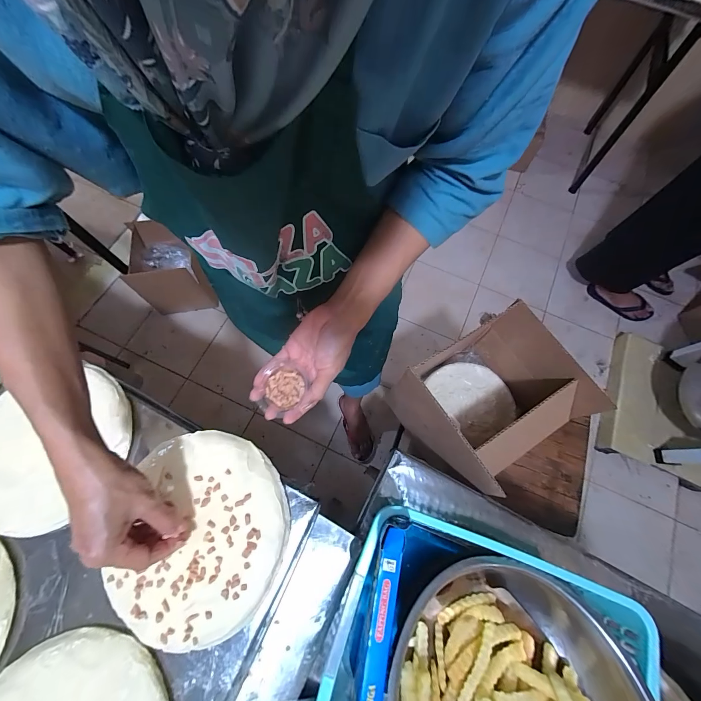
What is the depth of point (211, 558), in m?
0.34
